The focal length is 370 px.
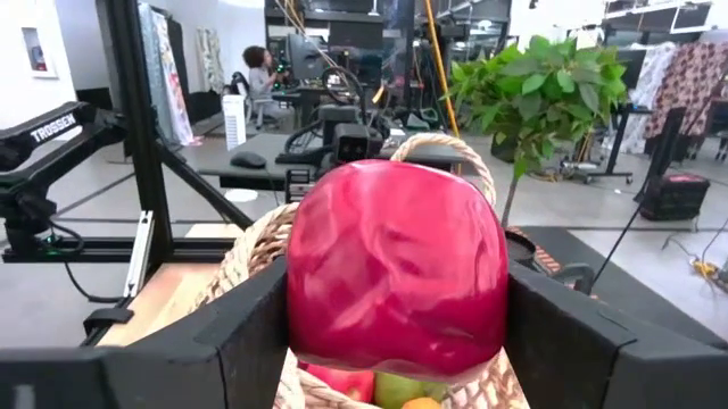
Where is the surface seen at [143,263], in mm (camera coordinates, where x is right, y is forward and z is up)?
(-375, 627, -96)

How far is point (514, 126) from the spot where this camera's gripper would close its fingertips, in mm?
486

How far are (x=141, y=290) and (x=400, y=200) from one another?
66.2cm

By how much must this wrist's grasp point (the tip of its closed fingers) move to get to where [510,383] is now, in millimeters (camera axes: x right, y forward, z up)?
(129, 239, -149)

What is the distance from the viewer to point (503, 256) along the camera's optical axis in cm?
9.2

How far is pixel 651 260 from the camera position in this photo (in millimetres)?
2627

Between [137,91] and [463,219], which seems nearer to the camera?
[463,219]

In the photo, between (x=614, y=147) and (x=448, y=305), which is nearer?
(x=448, y=305)

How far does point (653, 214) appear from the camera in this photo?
10.875 ft

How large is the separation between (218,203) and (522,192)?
3832 mm

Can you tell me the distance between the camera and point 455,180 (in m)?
0.095

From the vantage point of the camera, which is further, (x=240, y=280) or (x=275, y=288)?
(x=240, y=280)

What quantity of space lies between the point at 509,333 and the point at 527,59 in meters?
0.488

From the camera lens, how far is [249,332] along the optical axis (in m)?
0.070

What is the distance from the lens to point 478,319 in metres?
0.084

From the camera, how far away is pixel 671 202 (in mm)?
3268

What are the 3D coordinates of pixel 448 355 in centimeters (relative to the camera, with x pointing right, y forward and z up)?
(1.9, 8.3, -3.3)

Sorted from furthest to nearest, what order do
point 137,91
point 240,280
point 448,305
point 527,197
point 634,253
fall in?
point 527,197
point 634,253
point 137,91
point 240,280
point 448,305

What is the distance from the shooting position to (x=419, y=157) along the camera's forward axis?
1031 millimetres

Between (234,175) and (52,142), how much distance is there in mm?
408

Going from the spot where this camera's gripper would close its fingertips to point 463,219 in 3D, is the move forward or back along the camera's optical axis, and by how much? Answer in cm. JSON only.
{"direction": "back", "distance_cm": 2.0}

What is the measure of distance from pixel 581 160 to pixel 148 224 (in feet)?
16.734

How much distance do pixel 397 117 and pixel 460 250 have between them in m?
1.402

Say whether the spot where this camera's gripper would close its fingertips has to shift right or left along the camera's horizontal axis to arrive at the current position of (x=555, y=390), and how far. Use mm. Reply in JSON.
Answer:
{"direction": "right", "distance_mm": 29}

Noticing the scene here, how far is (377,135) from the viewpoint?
52.6 centimetres

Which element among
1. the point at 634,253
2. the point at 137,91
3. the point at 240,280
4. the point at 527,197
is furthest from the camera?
the point at 527,197

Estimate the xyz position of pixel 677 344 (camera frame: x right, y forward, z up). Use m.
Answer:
(0.049, 0.057, -0.022)
